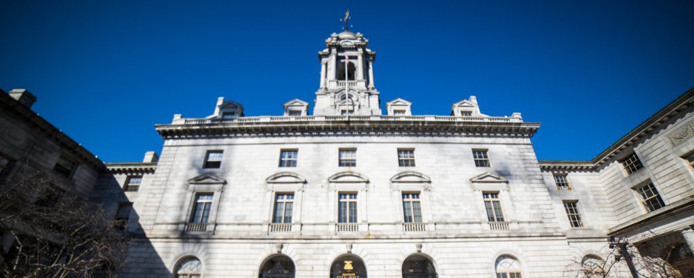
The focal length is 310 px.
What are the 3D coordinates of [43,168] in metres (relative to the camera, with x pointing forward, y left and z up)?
(20.59, 19.87, -1.93)

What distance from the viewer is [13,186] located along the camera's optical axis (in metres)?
14.3

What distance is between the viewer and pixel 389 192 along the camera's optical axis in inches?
852

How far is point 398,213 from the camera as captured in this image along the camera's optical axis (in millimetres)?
20766

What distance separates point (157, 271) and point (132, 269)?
60.2 inches

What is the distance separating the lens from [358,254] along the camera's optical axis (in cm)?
1938

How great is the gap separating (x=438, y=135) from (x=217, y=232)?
56.5 ft

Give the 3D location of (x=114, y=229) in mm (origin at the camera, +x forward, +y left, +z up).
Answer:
(21328, 15751, -6139)

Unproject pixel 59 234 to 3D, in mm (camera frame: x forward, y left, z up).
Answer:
(19531, 17877, -5917)

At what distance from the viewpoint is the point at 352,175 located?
2220 centimetres

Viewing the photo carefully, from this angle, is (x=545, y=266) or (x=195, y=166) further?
(x=195, y=166)

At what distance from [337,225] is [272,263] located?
472cm

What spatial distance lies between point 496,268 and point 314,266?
37.0 ft

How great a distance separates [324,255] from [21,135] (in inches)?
792

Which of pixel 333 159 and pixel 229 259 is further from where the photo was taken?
pixel 333 159

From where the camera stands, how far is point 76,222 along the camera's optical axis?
63.8 feet

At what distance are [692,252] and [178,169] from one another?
108ft

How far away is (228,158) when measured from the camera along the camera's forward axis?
23.6 metres

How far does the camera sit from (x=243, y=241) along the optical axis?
19.8m

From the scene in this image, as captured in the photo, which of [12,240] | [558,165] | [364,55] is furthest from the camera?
[364,55]

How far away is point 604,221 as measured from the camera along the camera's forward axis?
2464 cm

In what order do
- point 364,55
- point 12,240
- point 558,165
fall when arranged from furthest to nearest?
point 364,55 → point 558,165 → point 12,240

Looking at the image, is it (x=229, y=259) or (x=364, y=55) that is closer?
(x=229, y=259)
